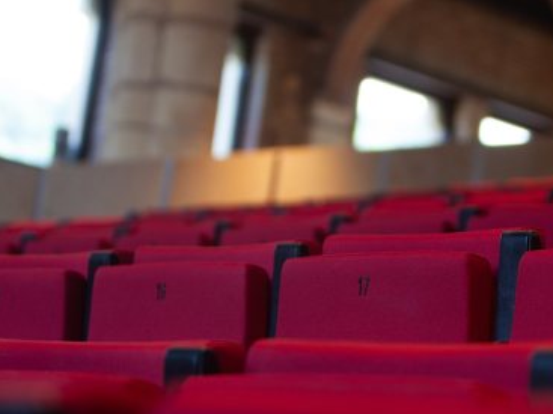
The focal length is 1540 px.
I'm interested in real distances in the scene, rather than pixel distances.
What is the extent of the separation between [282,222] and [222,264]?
1799 mm

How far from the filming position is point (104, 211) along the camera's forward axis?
35.5 ft

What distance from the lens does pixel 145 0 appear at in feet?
40.0

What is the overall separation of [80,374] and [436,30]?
18.7 m

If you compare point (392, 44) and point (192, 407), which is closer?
point (192, 407)

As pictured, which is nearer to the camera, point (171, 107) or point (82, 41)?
point (171, 107)

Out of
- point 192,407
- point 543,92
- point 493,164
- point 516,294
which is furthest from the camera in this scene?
point 543,92

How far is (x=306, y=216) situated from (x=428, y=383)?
434cm

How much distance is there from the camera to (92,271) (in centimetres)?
356

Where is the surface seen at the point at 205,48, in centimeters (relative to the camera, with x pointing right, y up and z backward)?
(-55, 123, -1207)

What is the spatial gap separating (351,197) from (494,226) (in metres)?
5.63

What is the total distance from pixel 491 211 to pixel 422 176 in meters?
6.22

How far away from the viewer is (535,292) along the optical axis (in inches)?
99.4

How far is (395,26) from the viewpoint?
2017 centimetres

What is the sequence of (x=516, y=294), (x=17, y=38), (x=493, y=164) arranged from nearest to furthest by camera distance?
(x=516, y=294)
(x=493, y=164)
(x=17, y=38)

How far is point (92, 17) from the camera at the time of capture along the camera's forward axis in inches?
698

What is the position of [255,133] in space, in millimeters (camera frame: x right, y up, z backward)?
(-255, 899, -18810)

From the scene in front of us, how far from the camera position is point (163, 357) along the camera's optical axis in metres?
2.21

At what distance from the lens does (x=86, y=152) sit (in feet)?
58.0

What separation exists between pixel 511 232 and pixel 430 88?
1814 cm

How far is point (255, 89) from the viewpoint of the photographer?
18.9 m

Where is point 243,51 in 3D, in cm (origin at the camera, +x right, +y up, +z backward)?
(-41, 191, -1901)

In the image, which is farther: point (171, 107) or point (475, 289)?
point (171, 107)
